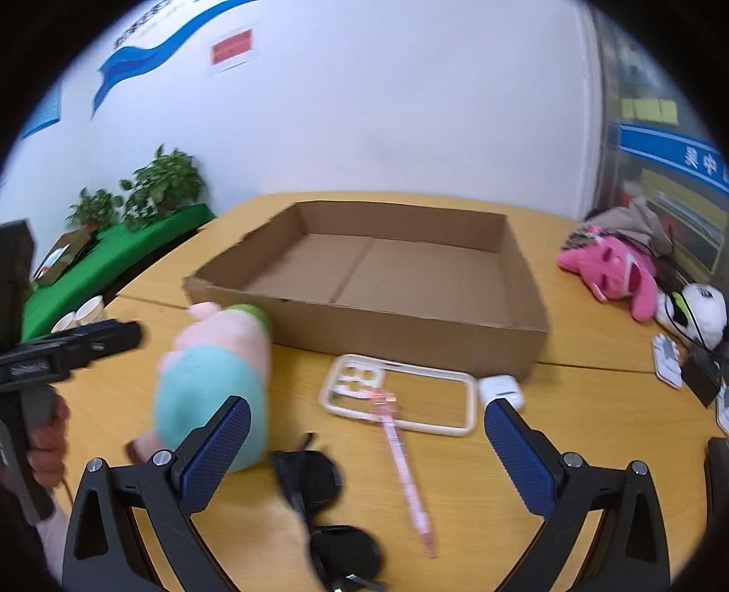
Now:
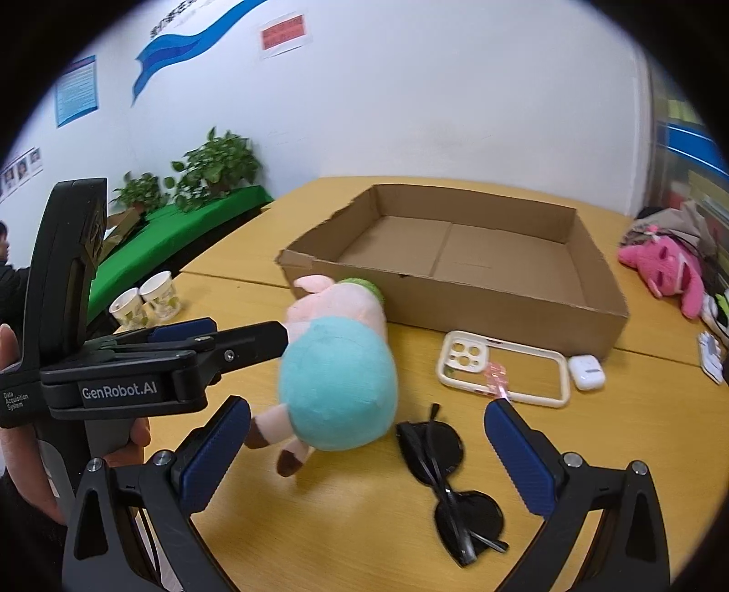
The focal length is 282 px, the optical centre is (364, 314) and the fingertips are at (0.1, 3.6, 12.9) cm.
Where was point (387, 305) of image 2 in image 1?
[277, 329]
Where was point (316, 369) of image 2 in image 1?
[178, 397]
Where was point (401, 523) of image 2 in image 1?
[275, 553]
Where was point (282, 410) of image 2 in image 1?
[154, 434]
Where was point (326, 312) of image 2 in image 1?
[201, 340]
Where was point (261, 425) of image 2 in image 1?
[139, 446]
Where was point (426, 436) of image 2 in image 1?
[295, 467]
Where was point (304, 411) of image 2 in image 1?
[169, 437]
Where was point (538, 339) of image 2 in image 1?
[444, 359]
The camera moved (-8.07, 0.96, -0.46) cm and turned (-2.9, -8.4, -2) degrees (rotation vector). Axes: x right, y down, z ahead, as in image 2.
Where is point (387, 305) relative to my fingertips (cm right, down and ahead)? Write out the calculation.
In image 1: (277, 329)
Lens distortion: small
Without the rotation = (277, 329) rotated by (2.9, 8.4, 2) degrees = (320, 312)
Disparity in x = 320 - 387 = -67 px
Pixels from centre = 320 - 364 = -44 px
Depth = (focal length * move right - pixels from centre * move ahead) / disparity = (282 * (-8.07) - (-44) * (-0.46)) / (-67) = (-2275.74 - 20.24) / (-67) = -2295.98 / (-67) = 34.3 cm
Right of the camera = (x - centre x) * depth / focal length = (387 - 364) * 34.3 / 282 = 2.8 cm
Down from the camera = (y - centre y) * depth / focal length = (305 - 314) * 34.3 / 282 = -1.1 cm
Offset = (right, down, depth) - fingertips = (2.8, -1.1, 34.3) - (0.1, 3.6, 12.9) = (2.7, -4.7, 21.4) cm
Between the fingers? no
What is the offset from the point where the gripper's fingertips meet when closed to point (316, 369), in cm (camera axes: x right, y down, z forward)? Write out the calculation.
In image 1: (178, 397)
Lens distortion: too large to triangulate
Depth by eye: about 19.4 cm
Right of the camera = (x - centre x) * depth / focal length = (316 - 364) * 19.4 / 282 = -3.3 cm
Down from the camera = (y - centre y) * depth / focal length = (369 - 314) * 19.4 / 282 = 3.8 cm
Offset = (right, down, depth) - fingertips = (-3.3, 3.8, 19.4) - (0.1, 3.6, 12.9) = (-3.4, 0.2, 6.5) cm
Between the fingers? no
